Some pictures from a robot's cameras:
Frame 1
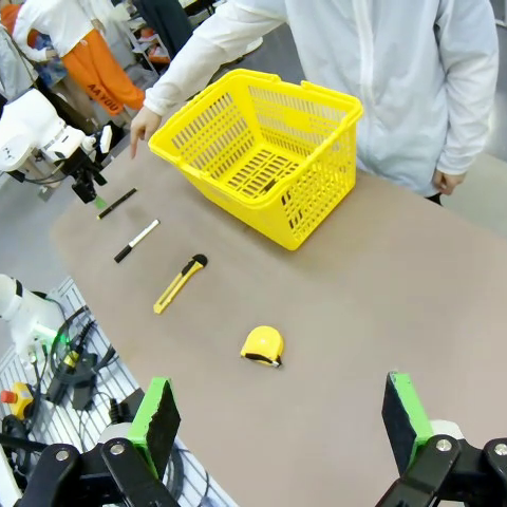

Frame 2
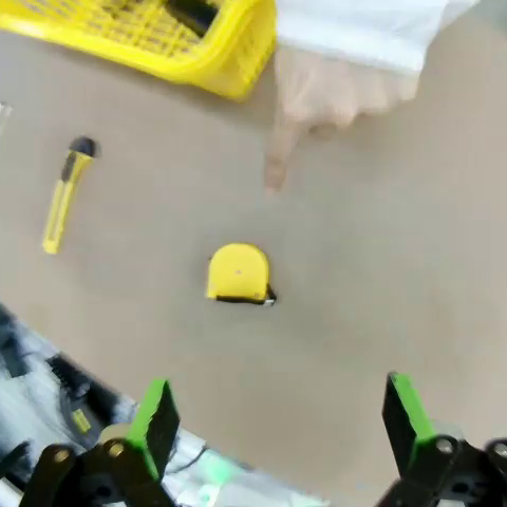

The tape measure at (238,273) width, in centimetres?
around 6.0 centimetres
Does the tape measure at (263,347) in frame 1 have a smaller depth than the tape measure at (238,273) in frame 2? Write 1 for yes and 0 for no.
0
